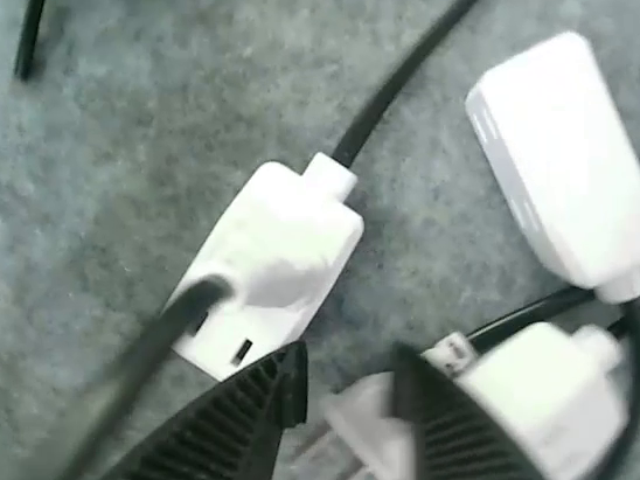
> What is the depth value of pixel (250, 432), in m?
0.093 m.
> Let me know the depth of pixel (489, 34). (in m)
0.136 m.
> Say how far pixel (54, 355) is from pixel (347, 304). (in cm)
8.8 cm.
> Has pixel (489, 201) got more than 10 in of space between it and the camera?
No.
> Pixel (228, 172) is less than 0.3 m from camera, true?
Yes.
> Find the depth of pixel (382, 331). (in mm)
148 mm.
